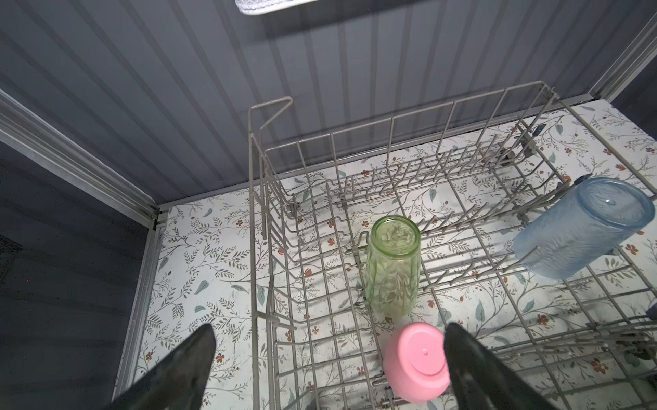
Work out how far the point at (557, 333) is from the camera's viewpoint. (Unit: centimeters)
About 33.9 cm from the camera.
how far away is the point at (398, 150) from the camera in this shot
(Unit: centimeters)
Estimated at 57.7 cm.
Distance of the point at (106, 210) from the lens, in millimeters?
Roughly 510 mm.
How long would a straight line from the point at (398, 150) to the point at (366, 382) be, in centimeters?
Best guess: 45.9 cm.
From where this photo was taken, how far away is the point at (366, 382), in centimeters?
The depth is 35.8 cm.
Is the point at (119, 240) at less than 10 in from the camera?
nope
